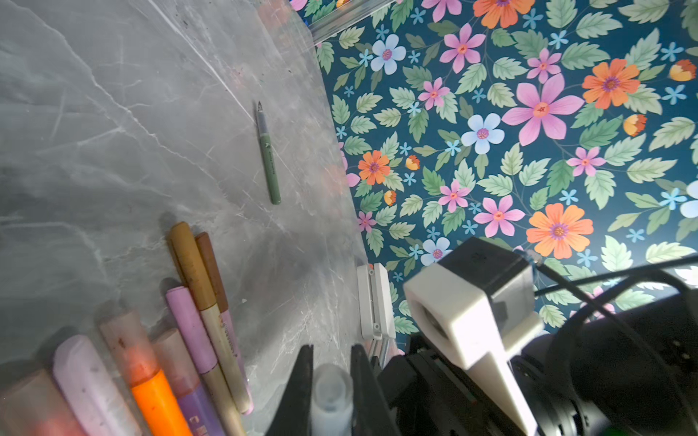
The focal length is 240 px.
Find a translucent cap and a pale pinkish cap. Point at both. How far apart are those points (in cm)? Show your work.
Translucent cap: at (124, 333), depth ≈ 12.8 cm
Pale pinkish cap: at (180, 300), depth ≈ 15.8 cm
Offset across the image ≈ 1.3 cm
Depth offset = 15.8 - 12.8 = 3.0 cm
Straight-line distance = √(offset across the image² + depth offset²) = √(1.3² + 3.0²) = 3.3 cm
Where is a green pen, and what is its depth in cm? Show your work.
Pixel: (265, 141)
Opposite edges: (258, 102), (276, 204)
Span in the image = √((276 - 258)² + (204 - 102)²) = 104 px
True span ≈ 12.5 cm
Distance = focal length · true span / span in the image = 240 · 12.5 / 104 = 28.8 cm
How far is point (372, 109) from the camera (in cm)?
66.0
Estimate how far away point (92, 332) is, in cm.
12.6
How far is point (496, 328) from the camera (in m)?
0.10
